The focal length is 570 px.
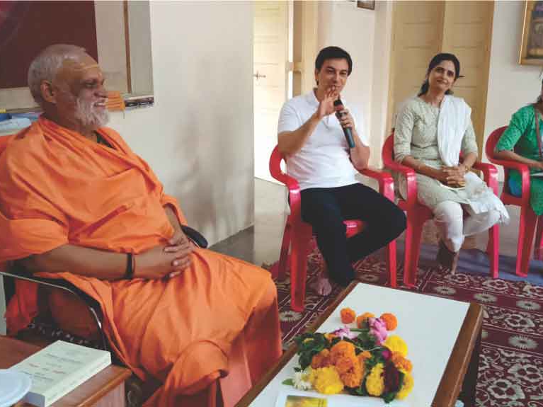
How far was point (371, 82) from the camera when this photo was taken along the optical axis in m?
6.27

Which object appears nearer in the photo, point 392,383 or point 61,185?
point 392,383

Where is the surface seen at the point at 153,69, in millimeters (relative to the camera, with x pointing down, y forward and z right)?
(-685, 2881, -598)

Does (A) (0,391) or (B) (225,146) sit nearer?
(A) (0,391)

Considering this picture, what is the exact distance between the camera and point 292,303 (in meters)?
2.70

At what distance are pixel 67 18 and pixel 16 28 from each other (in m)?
0.27

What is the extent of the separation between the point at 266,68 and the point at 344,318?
3.99m

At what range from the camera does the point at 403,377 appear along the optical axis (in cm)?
131

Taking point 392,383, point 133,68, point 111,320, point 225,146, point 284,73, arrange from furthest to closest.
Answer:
1. point 284,73
2. point 225,146
3. point 133,68
4. point 111,320
5. point 392,383

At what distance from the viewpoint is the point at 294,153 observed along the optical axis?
2804mm

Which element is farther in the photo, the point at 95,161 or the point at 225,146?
the point at 225,146

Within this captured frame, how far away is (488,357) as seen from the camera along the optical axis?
225cm

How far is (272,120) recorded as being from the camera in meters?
5.43

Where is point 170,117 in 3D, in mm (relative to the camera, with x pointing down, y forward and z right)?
(-459, 3033, -543)

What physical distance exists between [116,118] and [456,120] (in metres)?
1.83

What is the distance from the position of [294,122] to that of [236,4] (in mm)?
1075

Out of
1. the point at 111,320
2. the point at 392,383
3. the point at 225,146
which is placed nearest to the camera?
the point at 392,383

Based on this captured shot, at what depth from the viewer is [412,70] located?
6225mm

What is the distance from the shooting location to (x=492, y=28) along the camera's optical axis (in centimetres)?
539

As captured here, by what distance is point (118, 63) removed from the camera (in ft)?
9.08

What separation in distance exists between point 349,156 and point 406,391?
1.77m

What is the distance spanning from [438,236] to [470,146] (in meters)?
0.56

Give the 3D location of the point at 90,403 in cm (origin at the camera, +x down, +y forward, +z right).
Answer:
(40, 112, -36)
